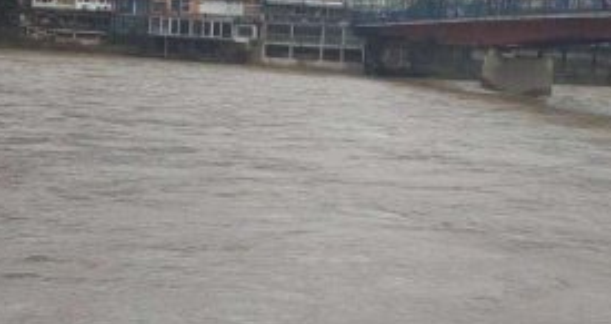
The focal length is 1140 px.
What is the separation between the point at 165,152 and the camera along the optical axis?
69.9 ft

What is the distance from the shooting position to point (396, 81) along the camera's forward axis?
7400 centimetres

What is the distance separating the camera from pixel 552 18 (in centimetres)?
5512

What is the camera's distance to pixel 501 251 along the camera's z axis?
1258 cm

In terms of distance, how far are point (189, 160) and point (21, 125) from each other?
6.36 m

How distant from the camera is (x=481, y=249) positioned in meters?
12.6

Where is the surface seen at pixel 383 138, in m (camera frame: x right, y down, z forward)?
(1.89, -0.57, 27.76)

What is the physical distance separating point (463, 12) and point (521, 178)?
157 feet

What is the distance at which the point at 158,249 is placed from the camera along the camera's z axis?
11508mm

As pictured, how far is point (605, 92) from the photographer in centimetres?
7156

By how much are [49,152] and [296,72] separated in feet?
186

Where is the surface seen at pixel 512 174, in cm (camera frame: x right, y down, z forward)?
(389, 23, 2146)

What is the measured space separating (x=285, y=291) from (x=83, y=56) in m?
63.0

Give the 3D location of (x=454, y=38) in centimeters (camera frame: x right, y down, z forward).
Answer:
(871, -722, 6694)

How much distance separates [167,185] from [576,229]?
589cm

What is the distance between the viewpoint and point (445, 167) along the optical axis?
71.4ft

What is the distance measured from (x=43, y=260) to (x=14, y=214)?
277cm

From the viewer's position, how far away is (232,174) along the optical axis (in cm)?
1836
